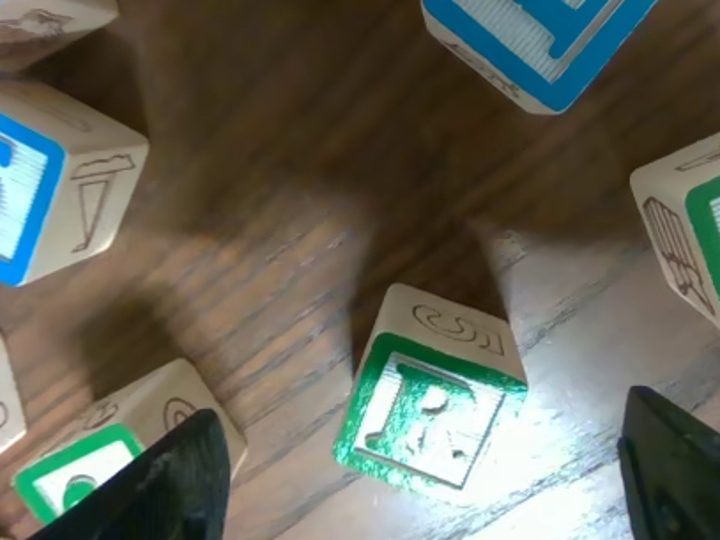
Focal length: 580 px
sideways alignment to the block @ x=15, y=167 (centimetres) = left by 7.0
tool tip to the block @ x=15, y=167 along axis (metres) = 0.026
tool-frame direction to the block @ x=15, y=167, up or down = up
